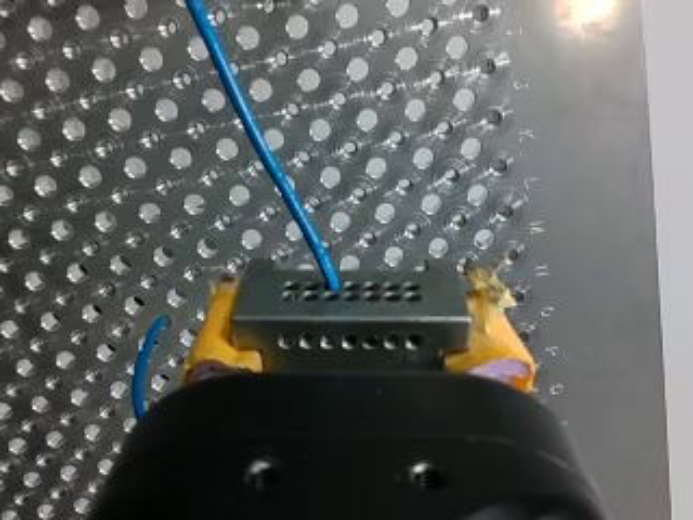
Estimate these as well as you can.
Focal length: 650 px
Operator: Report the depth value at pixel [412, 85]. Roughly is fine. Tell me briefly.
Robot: 26 cm or so.
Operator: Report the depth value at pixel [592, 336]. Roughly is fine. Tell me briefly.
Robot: 30 cm or so.
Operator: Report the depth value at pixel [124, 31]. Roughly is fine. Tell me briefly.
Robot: 26 cm or so.
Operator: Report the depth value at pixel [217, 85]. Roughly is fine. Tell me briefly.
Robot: 27 cm or so.
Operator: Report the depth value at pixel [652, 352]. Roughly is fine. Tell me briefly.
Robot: 30 cm or so.
